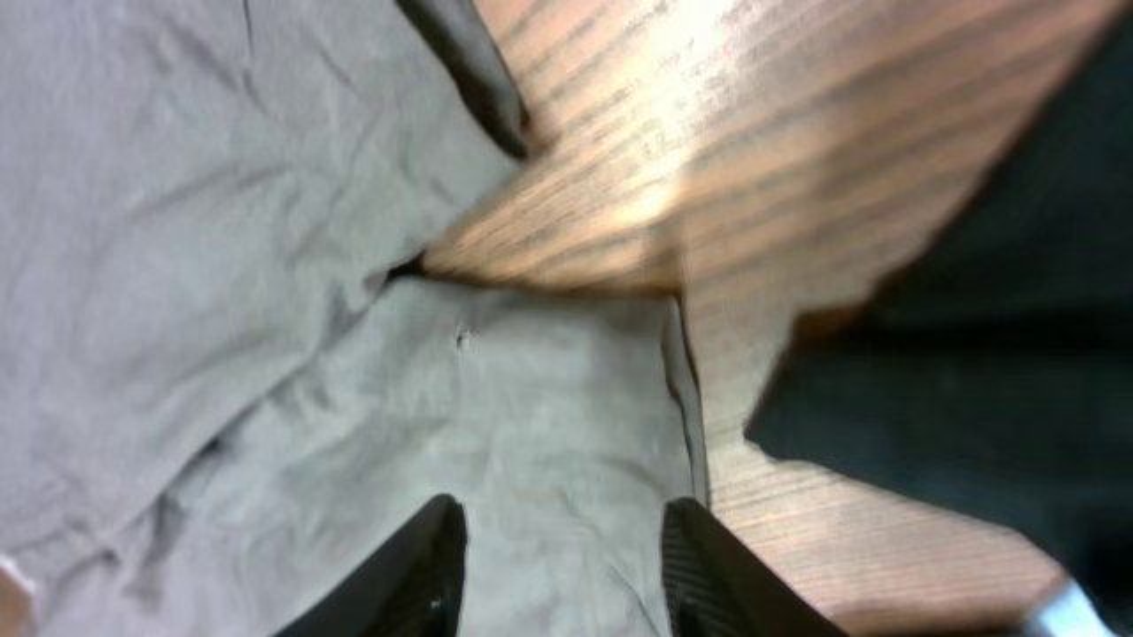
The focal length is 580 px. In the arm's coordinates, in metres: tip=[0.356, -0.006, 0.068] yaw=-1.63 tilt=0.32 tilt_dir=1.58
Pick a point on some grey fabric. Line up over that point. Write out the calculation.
Grey fabric: at (254, 395)
Where the gripper would land: (648, 331)
Offset right in the image ≈ -0.155 m
Offset up in the image ≈ -0.055 m
Image right, in the arm's axes = (cos(yaw), sin(yaw)) = (cos(-1.63), sin(-1.63)) = (-0.059, -0.998)
Image up, in the arm's axes = (-sin(yaw), cos(yaw)) = (0.998, -0.059)
Move = offset right * image right + offset up * image up = -0.155 * (-0.059, -0.998) + (-0.055) * (0.998, -0.059) = (-0.046, 0.158) m
Goal = tip + move = (0.356, -0.006) + (-0.046, 0.158) = (0.310, 0.152) m
Distance to move = sqrt((-0.046)^2 + 0.158^2) = 0.165 m
Lined up already (within 0.02 m)? 0.165 >= 0.02, so no
